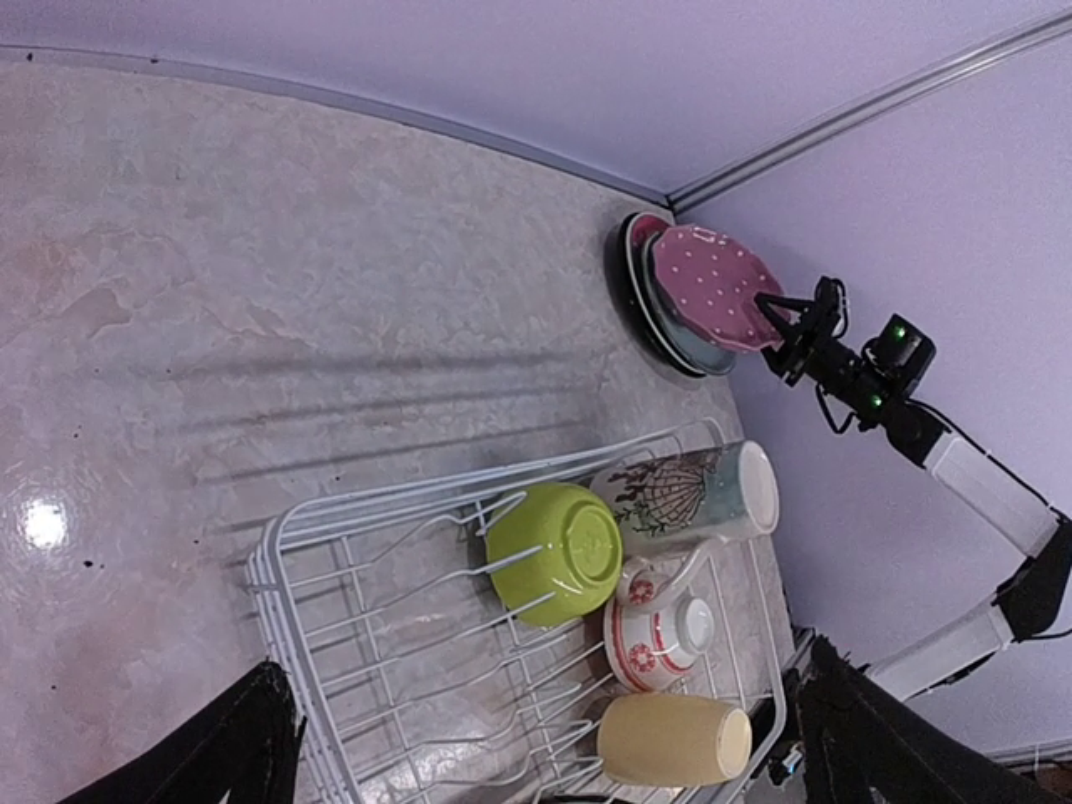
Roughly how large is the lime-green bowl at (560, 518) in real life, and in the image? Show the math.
Actual size ≈ 9.5 cm
Edge pixels: (529, 487), (578, 615)
Apparent size = √((578 - 529)² + (615 - 487)²) = 137 px
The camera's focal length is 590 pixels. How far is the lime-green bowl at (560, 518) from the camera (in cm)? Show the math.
Depth = focal length · actual size / apparent size = 590 · 9.5 / 137 = 40.9 cm
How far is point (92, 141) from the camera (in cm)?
28.3
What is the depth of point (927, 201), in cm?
68.1
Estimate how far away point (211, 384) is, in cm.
31.7
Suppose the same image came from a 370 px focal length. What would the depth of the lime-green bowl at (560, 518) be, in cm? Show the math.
Depth = focal length · actual size / apparent size = 370 · 9.5 / 137 = 25.7 cm
